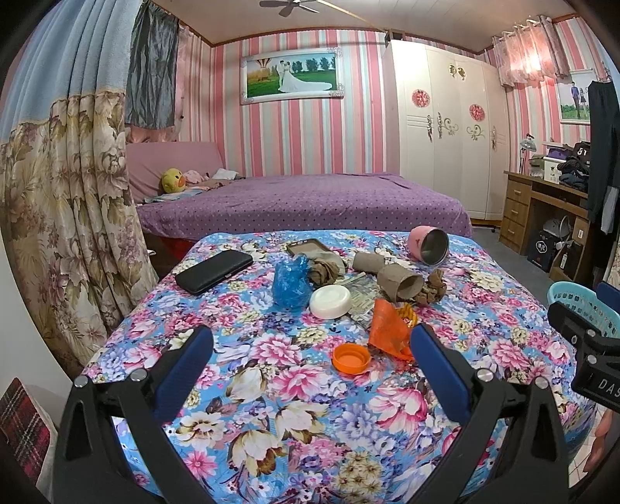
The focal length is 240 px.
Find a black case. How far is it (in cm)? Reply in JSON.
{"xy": [207, 273], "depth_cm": 41.1}
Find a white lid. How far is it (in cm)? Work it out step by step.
Location: (330, 301)
Opposite edges: (309, 302), (351, 302)
Span in pixels = 351 - 309 = 42 px
Real span ~ 5.7 cm
Distance = focal length * real span / span in pixels = 240 * 5.7 / 42 = 32.6 cm
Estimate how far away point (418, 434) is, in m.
0.148
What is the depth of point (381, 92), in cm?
246.2
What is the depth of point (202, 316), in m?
0.321
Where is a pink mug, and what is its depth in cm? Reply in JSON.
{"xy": [436, 249], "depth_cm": 46.2}
